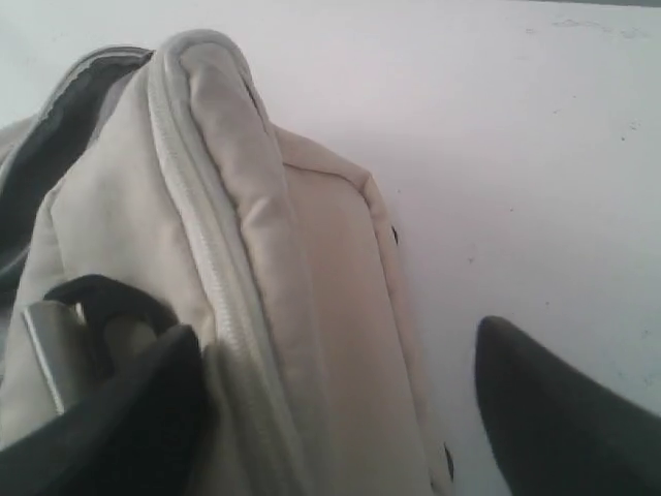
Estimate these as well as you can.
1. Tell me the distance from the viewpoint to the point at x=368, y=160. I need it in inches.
15.1 inches
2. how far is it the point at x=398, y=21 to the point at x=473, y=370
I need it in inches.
13.1 inches
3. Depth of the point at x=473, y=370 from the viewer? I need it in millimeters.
280 millimeters
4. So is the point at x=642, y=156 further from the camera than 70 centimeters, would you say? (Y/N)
N
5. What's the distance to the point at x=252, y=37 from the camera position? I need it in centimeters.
51.0 centimeters
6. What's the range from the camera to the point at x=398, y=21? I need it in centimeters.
47.6 centimeters
